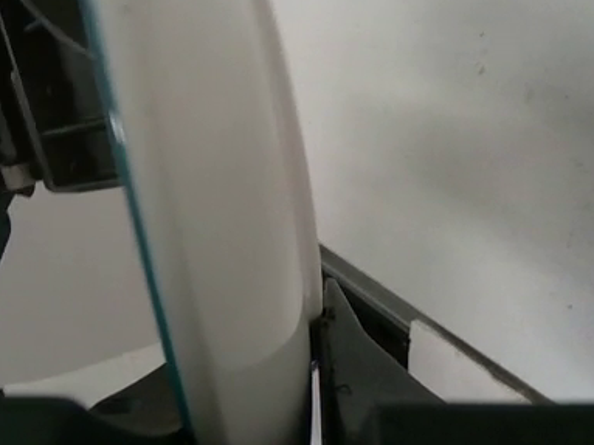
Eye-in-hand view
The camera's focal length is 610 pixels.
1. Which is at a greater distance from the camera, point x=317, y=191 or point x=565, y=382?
point x=317, y=191
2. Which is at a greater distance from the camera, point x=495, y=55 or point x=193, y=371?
point x=495, y=55
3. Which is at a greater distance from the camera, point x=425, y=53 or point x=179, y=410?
point x=425, y=53
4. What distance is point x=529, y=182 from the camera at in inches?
15.2 inches
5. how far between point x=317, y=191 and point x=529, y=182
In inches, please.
12.0 inches
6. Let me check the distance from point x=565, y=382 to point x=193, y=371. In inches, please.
15.1 inches
